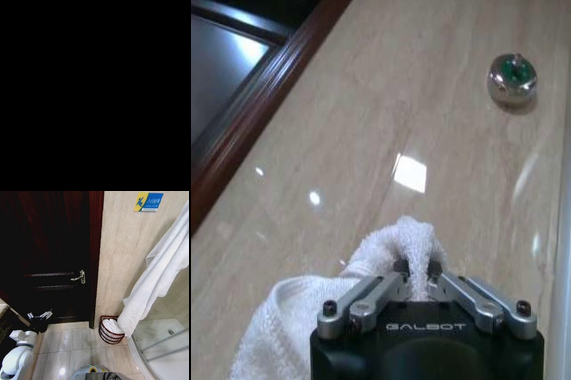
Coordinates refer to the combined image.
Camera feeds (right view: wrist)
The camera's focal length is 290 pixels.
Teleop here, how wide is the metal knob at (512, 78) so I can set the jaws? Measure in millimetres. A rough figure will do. Around 89 mm, I'd say.
